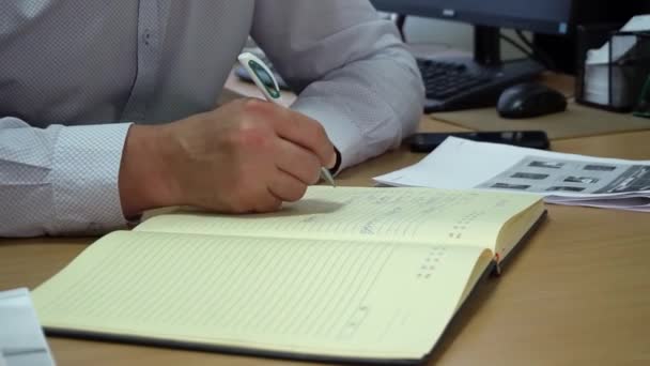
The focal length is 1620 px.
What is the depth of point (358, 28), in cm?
152.9
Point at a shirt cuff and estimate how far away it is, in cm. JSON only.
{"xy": [88, 179], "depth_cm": 120.2}
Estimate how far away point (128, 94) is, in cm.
142.2
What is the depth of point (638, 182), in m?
1.235
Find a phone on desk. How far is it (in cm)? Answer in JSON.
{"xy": [481, 137], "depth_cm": 143.2}
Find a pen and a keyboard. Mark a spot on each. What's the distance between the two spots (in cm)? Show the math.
Pen: at (271, 90), depth ≈ 123.9 cm
Keyboard: at (470, 81), depth ≈ 171.1 cm
Offset across the image ≈ 19.9 cm
Depth offset = 171.1 − 123.9 = 47.2 cm
Straight-line distance = √(offset across the image² + depth offset²) = √(19.9² + 47.2²) = 51.2 cm
